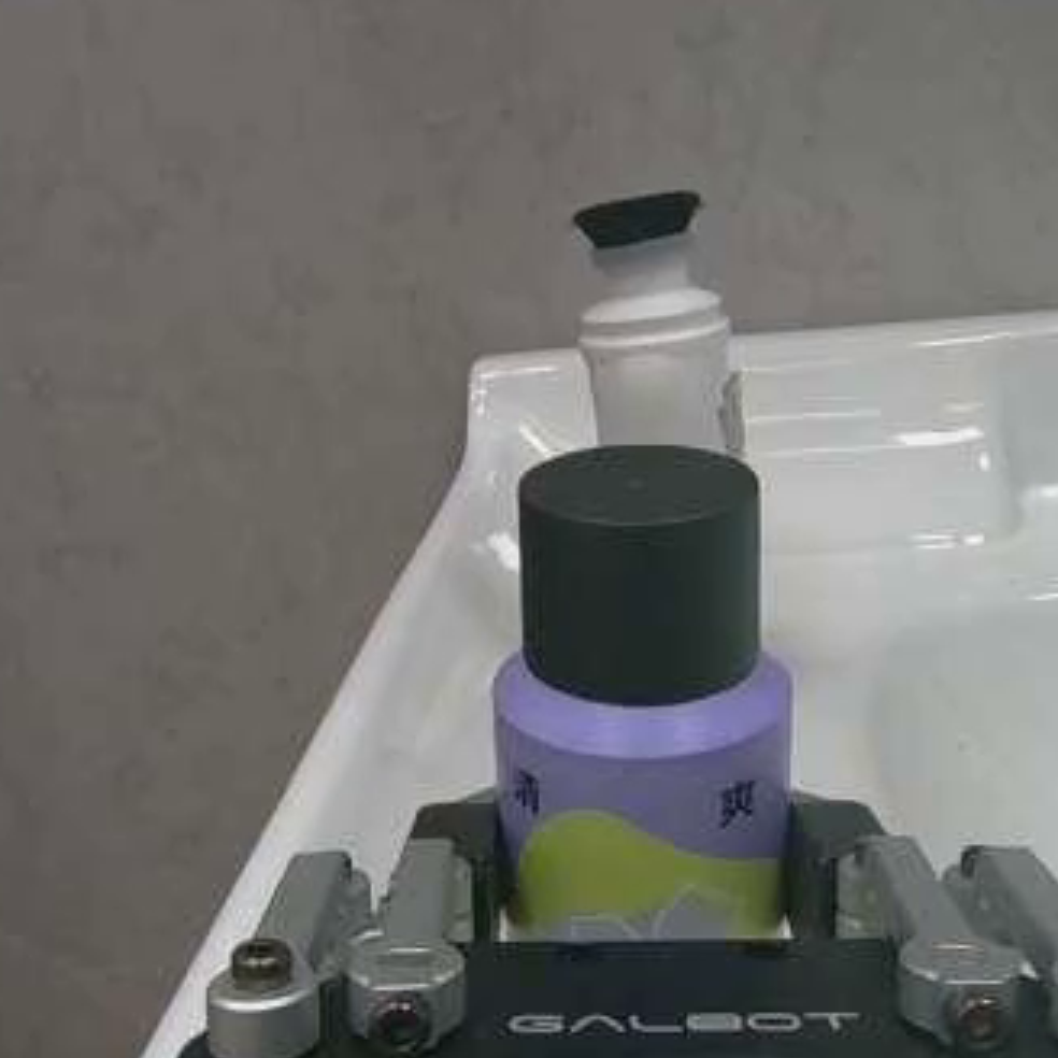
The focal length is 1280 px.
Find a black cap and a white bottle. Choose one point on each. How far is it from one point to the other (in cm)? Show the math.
Black cap: pixel (640, 537), depth ≈ 17.0 cm
White bottle: pixel (653, 337), depth ≈ 31.6 cm
Difference in the image plane ≈ 5.1 cm
Depth difference = 31.6 - 17.0 = 14.6 cm
Distance = √(difference in the image plane² + depth difference²) = √(5.1² + 14.6²) = 15.5 cm
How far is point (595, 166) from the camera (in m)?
0.51
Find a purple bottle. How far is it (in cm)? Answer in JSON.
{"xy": [640, 701], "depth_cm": 17.6}
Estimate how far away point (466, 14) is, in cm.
49.2
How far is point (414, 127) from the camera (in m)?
0.51
